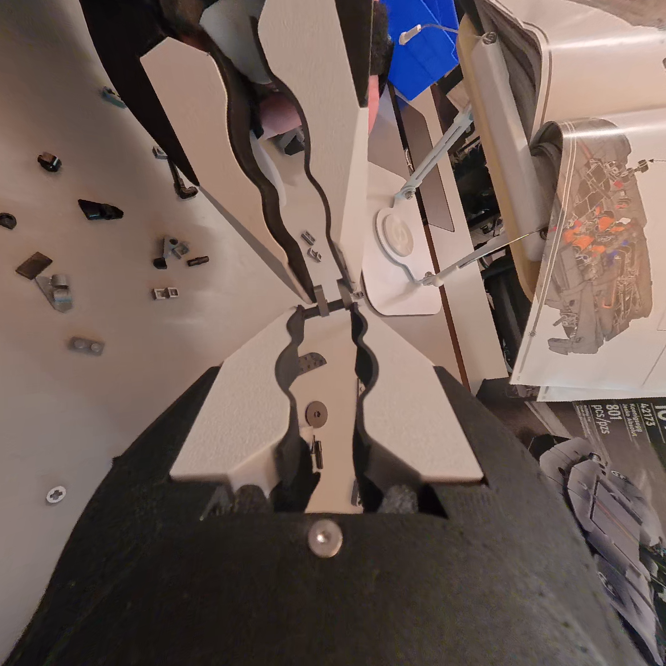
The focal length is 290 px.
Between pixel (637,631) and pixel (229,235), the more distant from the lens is pixel (637,631).
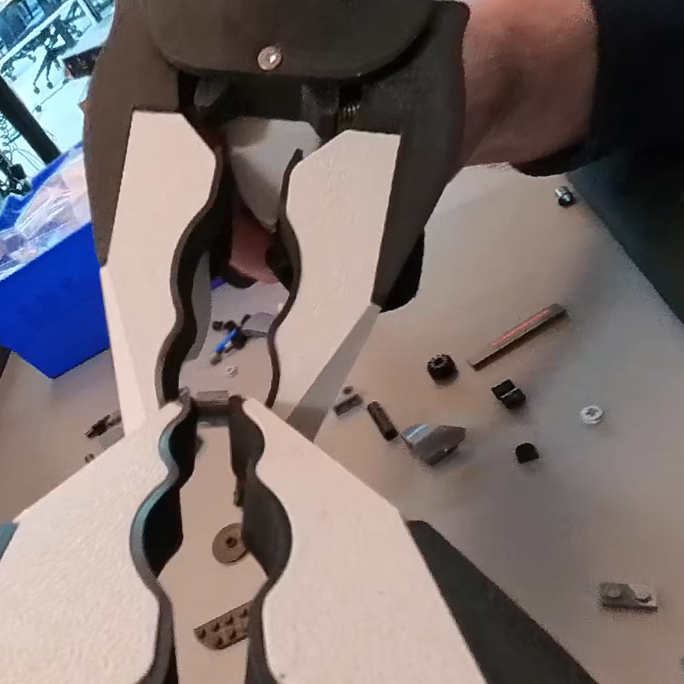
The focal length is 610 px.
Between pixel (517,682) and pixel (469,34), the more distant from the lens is pixel (469,34).
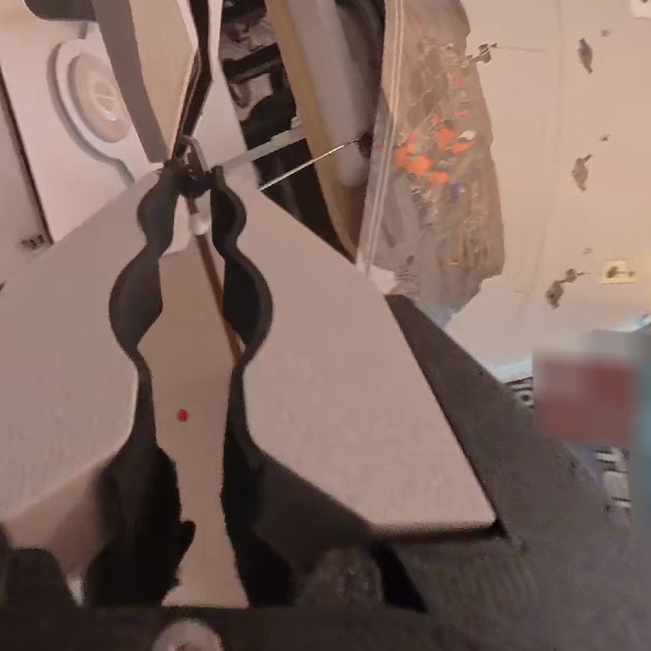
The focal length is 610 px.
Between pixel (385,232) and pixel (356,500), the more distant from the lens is pixel (385,232).
